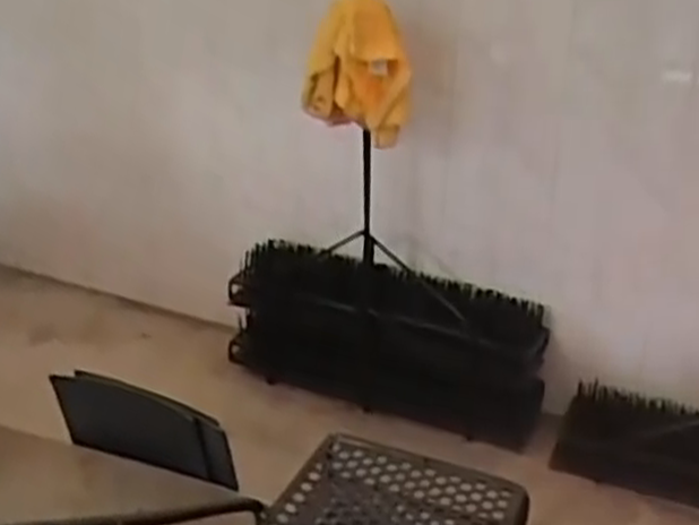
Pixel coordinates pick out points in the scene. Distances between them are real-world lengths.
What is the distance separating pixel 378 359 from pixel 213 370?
1.121 feet

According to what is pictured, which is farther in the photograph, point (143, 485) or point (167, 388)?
point (167, 388)

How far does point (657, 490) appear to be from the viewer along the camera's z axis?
1582 mm

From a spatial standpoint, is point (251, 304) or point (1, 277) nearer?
point (251, 304)

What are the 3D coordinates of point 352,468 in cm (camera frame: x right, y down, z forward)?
(0.2, 14.0, 61.7)

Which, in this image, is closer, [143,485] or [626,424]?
[143,485]

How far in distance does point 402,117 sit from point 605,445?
698 mm

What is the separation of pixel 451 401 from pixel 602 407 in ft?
0.927

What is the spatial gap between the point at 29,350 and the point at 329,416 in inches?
25.71

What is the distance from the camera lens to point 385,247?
1721 millimetres

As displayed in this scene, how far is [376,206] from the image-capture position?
161.5cm

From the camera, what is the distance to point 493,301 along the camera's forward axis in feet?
5.666

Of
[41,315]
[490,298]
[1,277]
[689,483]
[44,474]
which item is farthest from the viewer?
[1,277]

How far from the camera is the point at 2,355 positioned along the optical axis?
185.2 centimetres

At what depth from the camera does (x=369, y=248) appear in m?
1.749

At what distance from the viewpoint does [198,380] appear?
5.913 ft

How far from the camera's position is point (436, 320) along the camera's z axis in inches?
64.85

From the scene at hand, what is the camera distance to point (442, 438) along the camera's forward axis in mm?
1655

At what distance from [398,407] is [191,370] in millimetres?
425

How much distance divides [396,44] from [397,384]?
0.711m

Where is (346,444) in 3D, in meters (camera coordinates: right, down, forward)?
(-0.002, 0.127, 0.635)

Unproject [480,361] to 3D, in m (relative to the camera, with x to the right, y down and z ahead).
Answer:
(0.240, 0.181, 1.658)

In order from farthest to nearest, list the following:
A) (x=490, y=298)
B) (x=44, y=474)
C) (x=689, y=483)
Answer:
(x=490, y=298)
(x=689, y=483)
(x=44, y=474)
